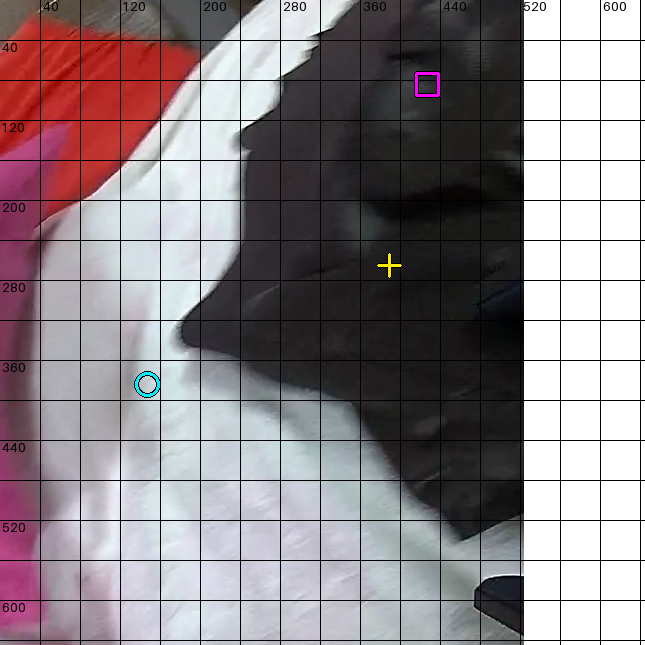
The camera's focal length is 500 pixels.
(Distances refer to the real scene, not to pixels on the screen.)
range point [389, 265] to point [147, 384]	20cm
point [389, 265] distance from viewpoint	16cm
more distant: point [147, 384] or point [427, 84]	Point [147, 384]
